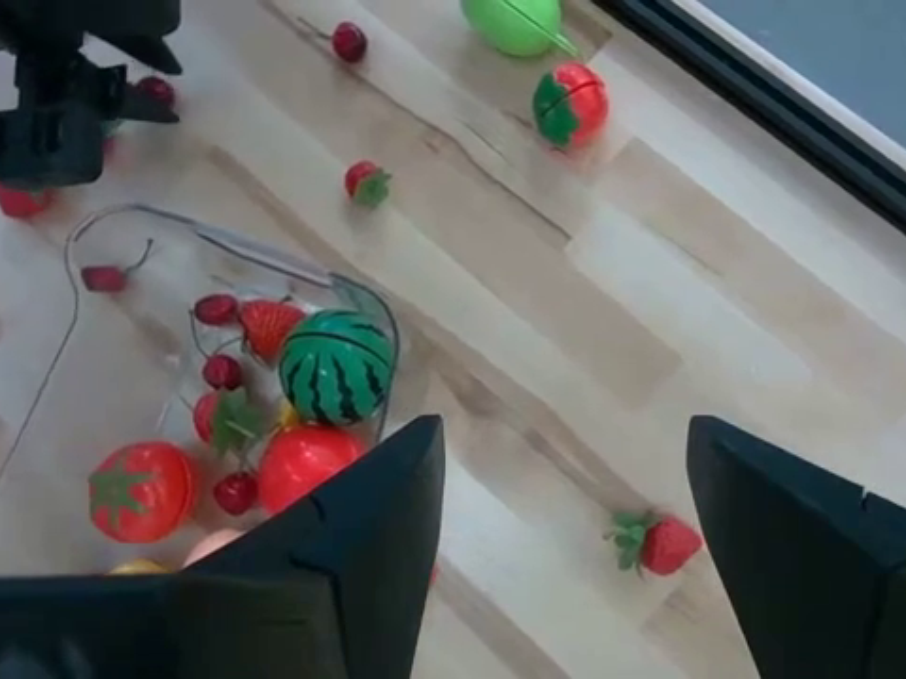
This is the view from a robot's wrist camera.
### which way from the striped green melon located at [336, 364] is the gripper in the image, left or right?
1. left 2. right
2

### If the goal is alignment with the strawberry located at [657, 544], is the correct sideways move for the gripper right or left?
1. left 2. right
2

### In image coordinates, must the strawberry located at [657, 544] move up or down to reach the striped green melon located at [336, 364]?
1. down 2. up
2

